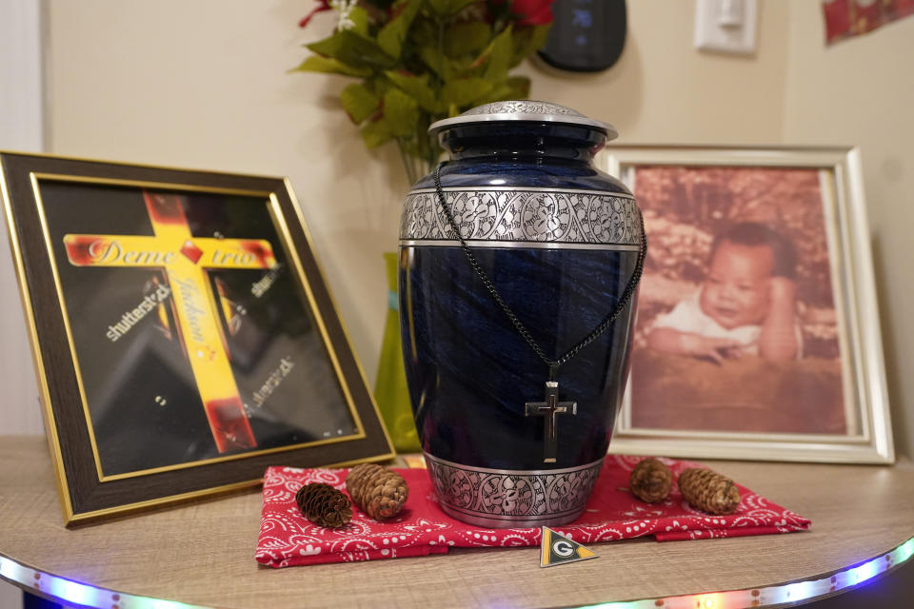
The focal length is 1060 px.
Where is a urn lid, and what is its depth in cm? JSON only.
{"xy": [524, 115], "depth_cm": 63.0}
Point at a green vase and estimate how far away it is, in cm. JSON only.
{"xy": [393, 372], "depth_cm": 86.5}
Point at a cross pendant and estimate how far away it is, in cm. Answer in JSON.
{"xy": [549, 417], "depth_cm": 63.6}
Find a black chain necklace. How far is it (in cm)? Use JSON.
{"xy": [526, 335], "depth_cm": 62.8}
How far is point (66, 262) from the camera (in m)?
0.723
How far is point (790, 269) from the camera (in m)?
0.874
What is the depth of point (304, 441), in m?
0.766
